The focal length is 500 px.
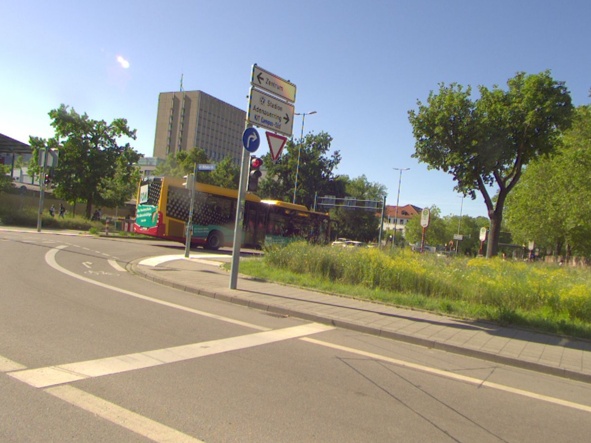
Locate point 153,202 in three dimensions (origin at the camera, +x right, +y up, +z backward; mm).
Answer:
(-6595, 862, -23019)

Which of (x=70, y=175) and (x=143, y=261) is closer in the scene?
(x=143, y=261)

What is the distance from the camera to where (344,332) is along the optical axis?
904 centimetres

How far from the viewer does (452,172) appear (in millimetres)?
26005

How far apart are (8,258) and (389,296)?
34.0 ft

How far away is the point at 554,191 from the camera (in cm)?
4697

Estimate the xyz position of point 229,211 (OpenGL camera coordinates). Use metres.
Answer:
(-3.41, 0.48, -25.55)

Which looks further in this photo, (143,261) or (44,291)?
(143,261)

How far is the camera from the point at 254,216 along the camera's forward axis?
2688 centimetres

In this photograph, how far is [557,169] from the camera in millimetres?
45395

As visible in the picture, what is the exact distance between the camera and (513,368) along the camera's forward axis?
7.75 meters

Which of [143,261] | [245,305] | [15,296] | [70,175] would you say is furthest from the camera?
[70,175]

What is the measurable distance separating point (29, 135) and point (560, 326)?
52455 mm

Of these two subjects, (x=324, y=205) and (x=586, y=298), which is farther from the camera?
(x=324, y=205)

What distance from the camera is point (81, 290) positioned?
9948mm

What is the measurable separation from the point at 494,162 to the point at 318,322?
58.2 ft

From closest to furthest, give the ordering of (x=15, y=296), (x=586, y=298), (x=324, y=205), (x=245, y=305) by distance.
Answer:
(x=15, y=296)
(x=245, y=305)
(x=586, y=298)
(x=324, y=205)

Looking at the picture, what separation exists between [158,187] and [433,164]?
14018mm

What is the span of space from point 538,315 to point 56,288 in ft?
34.2

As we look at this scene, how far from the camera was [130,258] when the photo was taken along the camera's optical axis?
17.4 metres

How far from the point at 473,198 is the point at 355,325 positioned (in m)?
18.6

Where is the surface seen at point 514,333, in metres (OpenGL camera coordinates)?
(4.50, -2.22, -10.19)

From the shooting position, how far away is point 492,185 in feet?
84.4
